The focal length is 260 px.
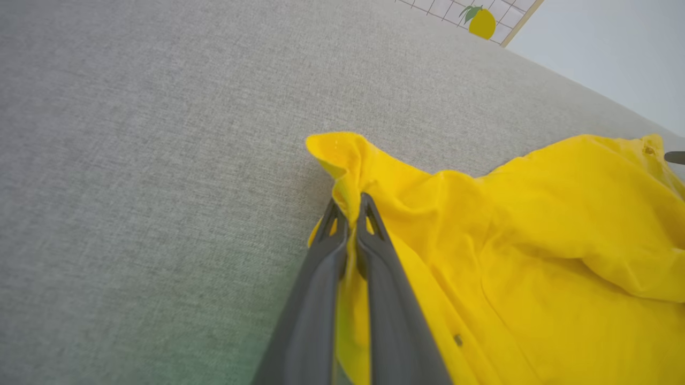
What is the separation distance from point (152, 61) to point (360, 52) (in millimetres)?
144

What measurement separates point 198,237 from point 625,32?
1265mm

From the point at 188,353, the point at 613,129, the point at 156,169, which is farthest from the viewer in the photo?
the point at 613,129

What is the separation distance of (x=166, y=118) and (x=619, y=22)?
3.994ft

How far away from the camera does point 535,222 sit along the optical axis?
152 millimetres

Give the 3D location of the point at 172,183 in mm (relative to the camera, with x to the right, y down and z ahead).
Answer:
(-81, 0, 123)

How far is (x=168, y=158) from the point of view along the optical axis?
0.420ft

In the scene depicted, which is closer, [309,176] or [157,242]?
[157,242]

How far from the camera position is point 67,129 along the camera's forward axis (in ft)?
0.401

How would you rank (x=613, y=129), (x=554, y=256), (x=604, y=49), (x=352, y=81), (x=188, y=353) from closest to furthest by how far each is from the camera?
(x=188, y=353)
(x=554, y=256)
(x=352, y=81)
(x=613, y=129)
(x=604, y=49)

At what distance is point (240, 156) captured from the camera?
0.138 metres

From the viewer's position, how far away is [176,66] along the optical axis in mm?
156

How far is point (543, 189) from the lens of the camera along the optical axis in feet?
0.572

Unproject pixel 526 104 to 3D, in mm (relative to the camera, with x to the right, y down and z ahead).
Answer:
(177, -75, 244)

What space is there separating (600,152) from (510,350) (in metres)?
0.195

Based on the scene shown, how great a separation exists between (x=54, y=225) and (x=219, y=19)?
6.43 inches

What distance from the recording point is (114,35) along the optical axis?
157mm

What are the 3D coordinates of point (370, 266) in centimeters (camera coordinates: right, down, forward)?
(0.8, 2.4, 7.4)

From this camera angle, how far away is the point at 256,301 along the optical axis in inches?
4.35

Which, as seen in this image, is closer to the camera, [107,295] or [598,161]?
[107,295]

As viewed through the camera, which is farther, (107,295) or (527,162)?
(527,162)

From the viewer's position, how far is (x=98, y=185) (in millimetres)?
114

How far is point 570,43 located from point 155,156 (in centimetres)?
118.6
